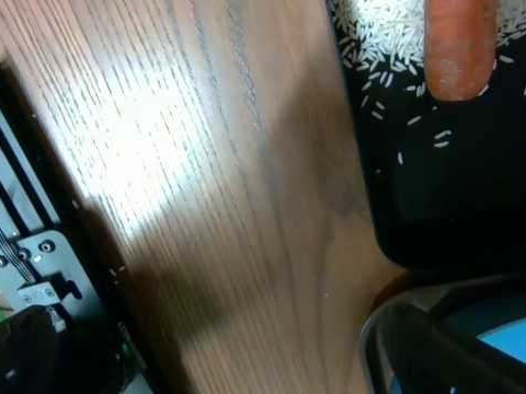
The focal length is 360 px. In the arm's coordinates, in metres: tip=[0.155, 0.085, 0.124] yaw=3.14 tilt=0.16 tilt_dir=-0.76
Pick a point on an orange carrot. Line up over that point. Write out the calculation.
Orange carrot: at (459, 20)
Where the gripper would land: (239, 177)
Gap right in the image ≈ 0.097 m
Gap up in the image ≈ 0.086 m
Image right, in the arm's axes = (cos(yaw), sin(yaw)) = (cos(3.14), sin(3.14)) = (-1.000, 0.002)
Image up, in the arm's axes = (-sin(yaw), cos(yaw)) = (-0.002, -1.000)
Move = gap right * image right + gap up * image up = 0.097 * (-1.000, 0.002) + 0.086 * (-0.002, -1.000) = (-0.097, -0.086) m
Target = tip + move = (0.155, 0.085) + (-0.097, -0.086) = (0.058, -0.001) m
Length of the move = sqrt((-0.097)^2 + (-0.086)^2) = 0.130 m
Already lined up (within 0.02 m)? 0.130 >= 0.02, so no
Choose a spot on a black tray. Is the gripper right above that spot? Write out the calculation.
Black tray: at (467, 204)
Where the gripper would land: (239, 177)
Gap right in the image ≈ 0.135 m
Gap up in the image ≈ -0.008 m
Image right, in the arm's axes = (cos(yaw), sin(yaw)) = (cos(3.14), sin(3.14)) = (-1.000, 0.002)
Image up, in the arm's axes = (-sin(yaw), cos(yaw)) = (-0.002, -1.000)
Move = gap right * image right + gap up * image up = 0.135 * (-1.000, 0.002) + (-0.008) * (-0.002, -1.000) = (-0.135, 0.008) m
Target = tip + move = (0.155, 0.085) + (-0.135, 0.008) = (0.020, 0.093) m
Length of the move = sqrt((-0.135)^2 + 0.008^2) = 0.135 m
Lined up (within 0.02 m)? 0.135 >= 0.02, so no
